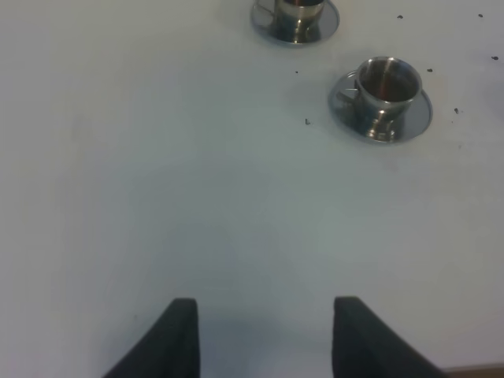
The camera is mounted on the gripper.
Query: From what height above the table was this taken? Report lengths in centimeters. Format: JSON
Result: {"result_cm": 34.0}
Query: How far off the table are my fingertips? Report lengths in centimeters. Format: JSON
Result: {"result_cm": 21.9}
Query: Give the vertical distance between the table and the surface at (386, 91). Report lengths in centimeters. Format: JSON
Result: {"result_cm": 2.5}
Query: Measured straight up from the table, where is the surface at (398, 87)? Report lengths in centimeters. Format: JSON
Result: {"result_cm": 3.2}
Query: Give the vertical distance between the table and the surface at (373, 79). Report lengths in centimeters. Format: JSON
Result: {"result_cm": 3.0}
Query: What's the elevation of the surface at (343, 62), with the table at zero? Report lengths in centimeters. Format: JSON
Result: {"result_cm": 0.0}
